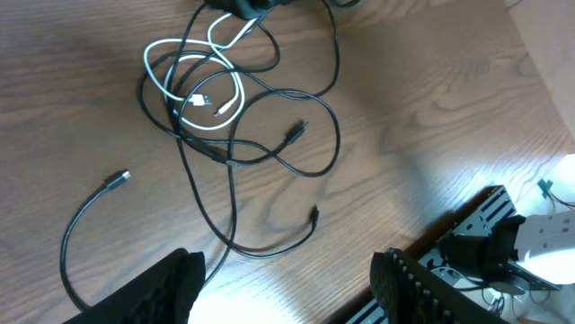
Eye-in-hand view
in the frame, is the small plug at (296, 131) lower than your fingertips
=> No.
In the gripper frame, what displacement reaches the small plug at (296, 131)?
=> 0.4in to the right, 3.1in down and 13.3in forward.
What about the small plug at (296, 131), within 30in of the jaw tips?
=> Yes.
